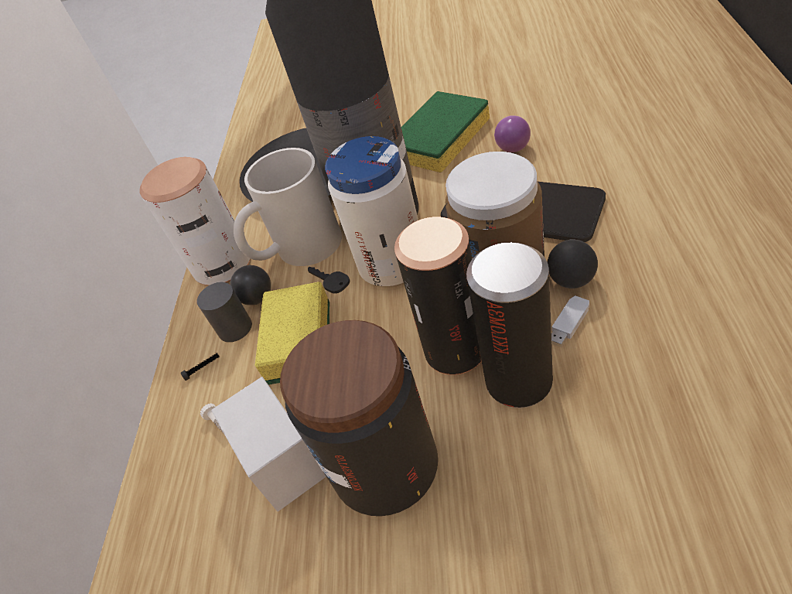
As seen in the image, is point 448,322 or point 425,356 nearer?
point 448,322

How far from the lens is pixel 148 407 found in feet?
1.843

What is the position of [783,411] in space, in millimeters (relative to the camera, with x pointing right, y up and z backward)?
(274, -81, -439)

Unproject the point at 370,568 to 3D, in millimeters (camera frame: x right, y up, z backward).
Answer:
(-17, -186, -426)

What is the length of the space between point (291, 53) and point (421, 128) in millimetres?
243

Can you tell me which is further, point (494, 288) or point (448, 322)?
point (448, 322)

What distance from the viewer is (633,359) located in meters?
0.492

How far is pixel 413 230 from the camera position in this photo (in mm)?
444

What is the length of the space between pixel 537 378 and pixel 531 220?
129 mm

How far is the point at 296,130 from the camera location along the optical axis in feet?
2.626

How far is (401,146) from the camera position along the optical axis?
1.975 ft

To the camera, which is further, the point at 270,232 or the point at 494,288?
the point at 270,232

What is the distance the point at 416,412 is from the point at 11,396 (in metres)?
0.702

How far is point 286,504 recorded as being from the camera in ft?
1.537

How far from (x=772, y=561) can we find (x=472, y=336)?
0.785 feet

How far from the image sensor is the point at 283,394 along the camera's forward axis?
0.374m

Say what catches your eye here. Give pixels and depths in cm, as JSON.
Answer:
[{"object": "mug", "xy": [289, 209], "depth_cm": 59.0}, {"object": "jar", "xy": [360, 416], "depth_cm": 35.5}]

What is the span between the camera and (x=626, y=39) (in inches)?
31.92
